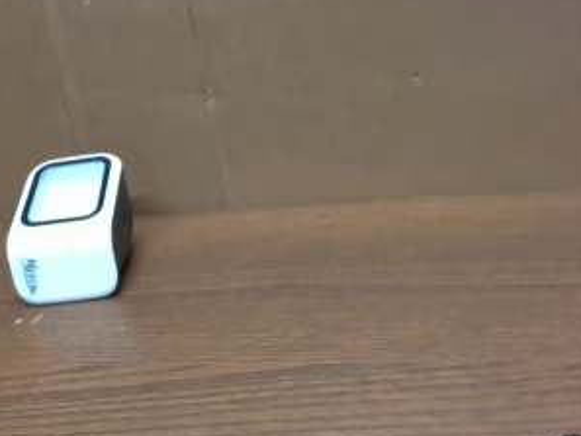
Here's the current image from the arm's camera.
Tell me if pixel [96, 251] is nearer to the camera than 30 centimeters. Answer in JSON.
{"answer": false}

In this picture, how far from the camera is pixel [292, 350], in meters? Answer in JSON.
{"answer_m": 0.424}

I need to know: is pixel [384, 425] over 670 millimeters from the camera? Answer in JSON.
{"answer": false}

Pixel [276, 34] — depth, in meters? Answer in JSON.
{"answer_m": 0.579}

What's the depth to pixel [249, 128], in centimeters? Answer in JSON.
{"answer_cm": 62.1}

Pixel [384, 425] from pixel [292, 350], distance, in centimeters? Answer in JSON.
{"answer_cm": 9.1}

